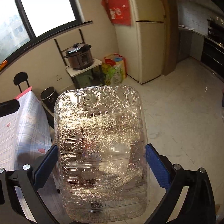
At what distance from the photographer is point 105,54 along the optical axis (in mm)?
1461

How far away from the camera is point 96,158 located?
0.097 m

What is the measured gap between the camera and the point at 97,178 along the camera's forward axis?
9.0 cm

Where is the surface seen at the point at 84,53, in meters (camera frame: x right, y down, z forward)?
(-0.262, -0.598, 0.940)

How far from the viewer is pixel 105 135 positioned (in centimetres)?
10.5

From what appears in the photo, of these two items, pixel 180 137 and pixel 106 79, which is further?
pixel 106 79

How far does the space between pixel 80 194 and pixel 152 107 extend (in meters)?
1.203

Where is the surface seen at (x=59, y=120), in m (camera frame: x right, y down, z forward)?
(-0.057, 0.009, 0.104)

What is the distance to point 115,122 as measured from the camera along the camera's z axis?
0.361 feet

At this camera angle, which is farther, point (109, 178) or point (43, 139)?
point (43, 139)

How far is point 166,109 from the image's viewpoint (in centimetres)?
111.8

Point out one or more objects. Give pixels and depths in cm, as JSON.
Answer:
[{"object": "plastic box", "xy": [101, 146], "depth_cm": 10.1}]

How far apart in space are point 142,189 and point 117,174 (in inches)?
1.41

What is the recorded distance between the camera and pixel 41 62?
1027 mm

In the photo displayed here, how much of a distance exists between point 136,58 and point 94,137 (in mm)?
1308

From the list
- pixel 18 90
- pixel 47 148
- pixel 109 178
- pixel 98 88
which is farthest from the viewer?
pixel 18 90

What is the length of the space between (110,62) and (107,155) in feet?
4.905

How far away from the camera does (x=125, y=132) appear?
0.357 ft
